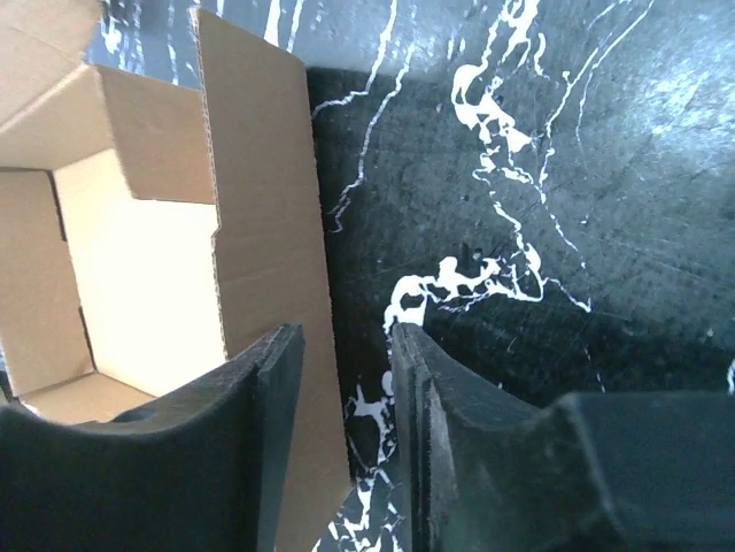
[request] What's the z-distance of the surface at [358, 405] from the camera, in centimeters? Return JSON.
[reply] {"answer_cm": 19.0}
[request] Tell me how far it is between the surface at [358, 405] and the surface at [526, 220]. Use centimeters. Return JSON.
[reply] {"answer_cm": 10.6}
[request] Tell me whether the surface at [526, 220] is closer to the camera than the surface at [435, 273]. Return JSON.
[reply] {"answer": true}
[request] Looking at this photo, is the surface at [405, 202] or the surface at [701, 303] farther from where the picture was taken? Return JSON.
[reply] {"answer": "surface at [405, 202]"}
